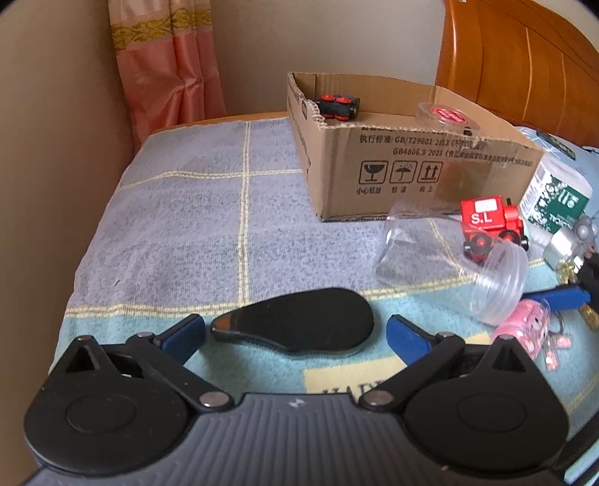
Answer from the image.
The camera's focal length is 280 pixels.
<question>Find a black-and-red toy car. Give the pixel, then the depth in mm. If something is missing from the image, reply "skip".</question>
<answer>(339, 107), 326 mm</answer>
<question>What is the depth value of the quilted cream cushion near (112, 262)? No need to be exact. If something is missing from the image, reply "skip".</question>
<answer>skip</answer>
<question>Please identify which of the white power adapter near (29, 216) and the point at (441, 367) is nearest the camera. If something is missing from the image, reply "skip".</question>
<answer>skip</answer>
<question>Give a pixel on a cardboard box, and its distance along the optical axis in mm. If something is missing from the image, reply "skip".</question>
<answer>(412, 176), 190 mm</answer>
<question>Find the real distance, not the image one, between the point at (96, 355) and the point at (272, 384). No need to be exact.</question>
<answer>roughly 88 mm</answer>
